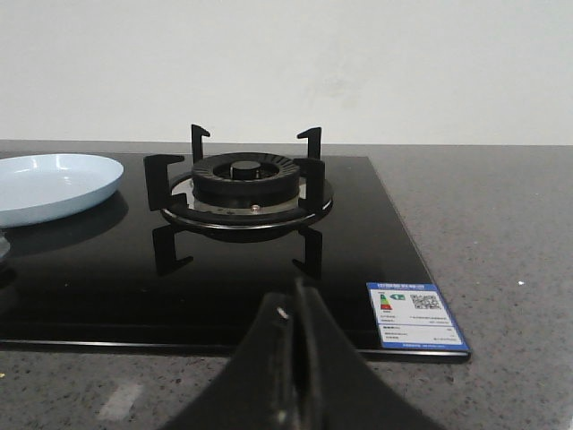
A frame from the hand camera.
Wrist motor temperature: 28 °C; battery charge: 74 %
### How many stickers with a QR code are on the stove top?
There is one sticker with a QR code.

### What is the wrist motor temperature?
28 °C

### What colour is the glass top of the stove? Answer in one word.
Black

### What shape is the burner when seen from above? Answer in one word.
Round

### Give the straight-line distance between the blue energy label at x=415, y=315 and the tool tip. A rough figure will do. Tell me briefly.
About 7 in.

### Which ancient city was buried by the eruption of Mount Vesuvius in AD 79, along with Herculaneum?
Pompeii

